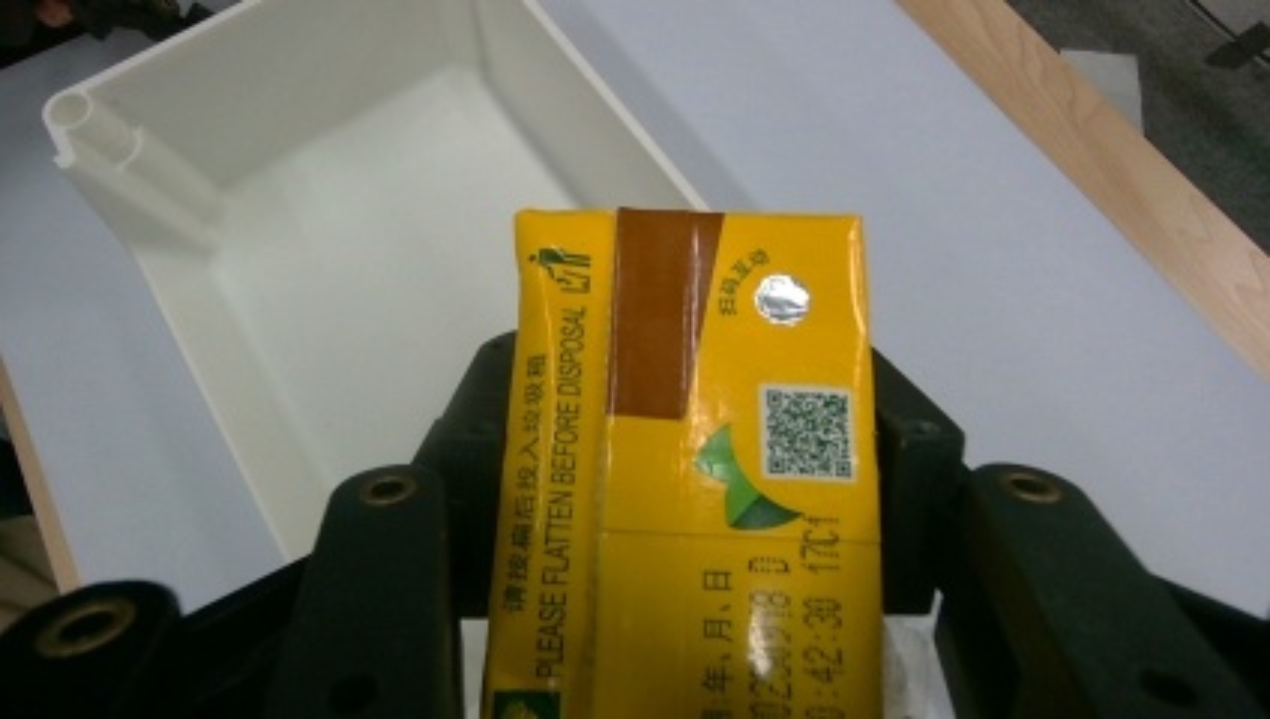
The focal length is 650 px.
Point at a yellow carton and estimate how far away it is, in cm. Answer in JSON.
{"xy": [684, 603], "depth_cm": 7.0}
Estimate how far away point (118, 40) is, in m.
0.373
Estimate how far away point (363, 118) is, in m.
0.347
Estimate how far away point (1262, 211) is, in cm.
107.8
